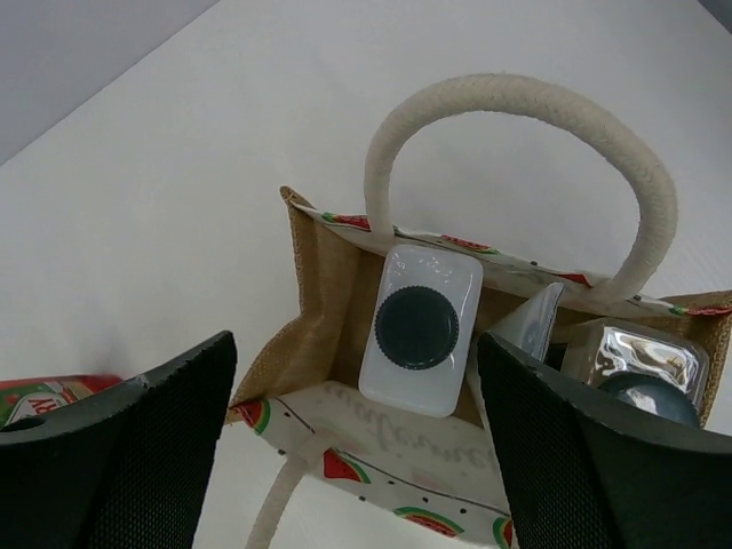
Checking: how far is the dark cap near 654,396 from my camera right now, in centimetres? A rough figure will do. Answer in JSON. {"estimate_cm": 17}
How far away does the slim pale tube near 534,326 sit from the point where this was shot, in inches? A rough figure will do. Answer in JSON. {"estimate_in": 7}
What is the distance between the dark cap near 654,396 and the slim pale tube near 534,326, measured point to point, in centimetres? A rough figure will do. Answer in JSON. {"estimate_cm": 5}
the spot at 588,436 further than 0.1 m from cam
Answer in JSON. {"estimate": false}
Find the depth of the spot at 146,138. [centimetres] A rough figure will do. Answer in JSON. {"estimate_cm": 45}
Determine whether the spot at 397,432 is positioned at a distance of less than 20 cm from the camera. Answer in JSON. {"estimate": false}
